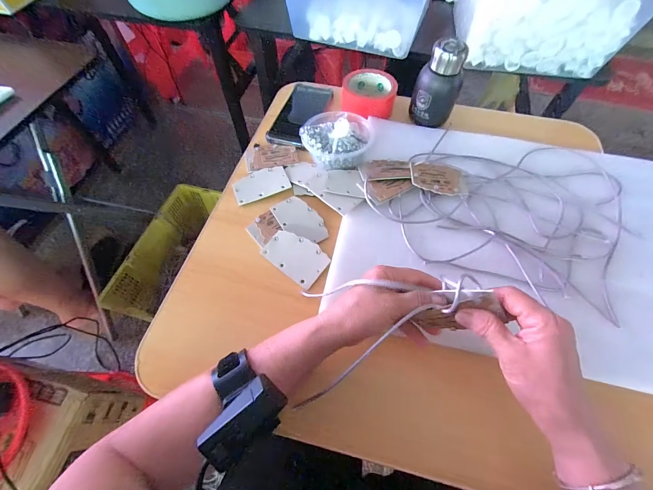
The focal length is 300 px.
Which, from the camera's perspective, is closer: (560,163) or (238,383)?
(238,383)

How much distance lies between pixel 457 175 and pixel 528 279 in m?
0.178

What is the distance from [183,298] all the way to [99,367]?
3.051ft

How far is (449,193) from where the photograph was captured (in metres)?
0.437

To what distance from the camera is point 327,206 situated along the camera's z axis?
0.435 metres

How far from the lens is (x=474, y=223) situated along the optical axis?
420 millimetres

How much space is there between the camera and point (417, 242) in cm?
40.6

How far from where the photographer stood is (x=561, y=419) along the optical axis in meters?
0.224

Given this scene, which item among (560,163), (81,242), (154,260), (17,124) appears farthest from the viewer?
(154,260)

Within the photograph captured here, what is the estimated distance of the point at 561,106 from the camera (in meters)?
0.719

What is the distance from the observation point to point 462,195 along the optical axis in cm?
43.8

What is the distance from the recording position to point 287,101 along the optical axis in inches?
22.26

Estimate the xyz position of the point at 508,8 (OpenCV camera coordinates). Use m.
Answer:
(0.309, -0.402, 0.508)

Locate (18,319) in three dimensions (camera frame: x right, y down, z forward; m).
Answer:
(-1.112, 0.268, 1.078)

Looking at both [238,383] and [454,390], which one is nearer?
[238,383]

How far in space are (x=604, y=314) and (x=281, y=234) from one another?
0.405 meters

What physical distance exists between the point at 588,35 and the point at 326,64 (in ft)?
2.844

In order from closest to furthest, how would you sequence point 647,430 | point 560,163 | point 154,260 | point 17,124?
point 647,430 < point 560,163 < point 17,124 < point 154,260

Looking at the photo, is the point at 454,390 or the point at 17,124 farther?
the point at 17,124

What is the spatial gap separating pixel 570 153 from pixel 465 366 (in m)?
0.406

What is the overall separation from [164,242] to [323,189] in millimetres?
840

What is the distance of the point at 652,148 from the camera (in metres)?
1.599

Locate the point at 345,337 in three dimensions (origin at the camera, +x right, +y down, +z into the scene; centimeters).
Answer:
(1.8, 8.7, 28.3)
